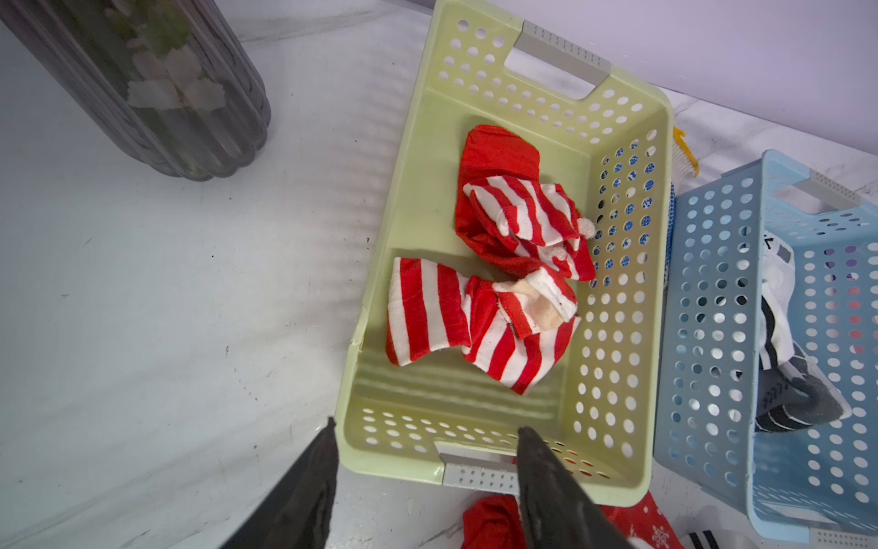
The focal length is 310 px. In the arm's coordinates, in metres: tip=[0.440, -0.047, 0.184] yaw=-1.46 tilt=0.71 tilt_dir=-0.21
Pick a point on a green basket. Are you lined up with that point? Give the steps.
Green basket: at (617, 332)
Spot straight below the gripper: (381, 378)
Error right in the image ≈ 0.184 m
Error up in the image ≈ 0.033 m
Image right, in the arm's axes = (cos(yaw), sin(yaw)) = (cos(-1.46), sin(-1.46)) = (0.111, -0.994)
Image up, in the arm's axes = (-sin(yaw), cos(yaw)) = (0.994, 0.111)
Move = error right × image right + error up × image up = 0.184 × (0.111, -0.994) + 0.033 × (0.994, 0.111) = (0.053, -0.179) m
New position = tip + move = (0.440, -0.047) + (0.053, -0.179) = (0.493, -0.226) m
Length of the move = √(0.053² + (-0.179)²) = 0.187 m
Lined up (within 0.02 m)? 0.187 ≥ 0.02, so no
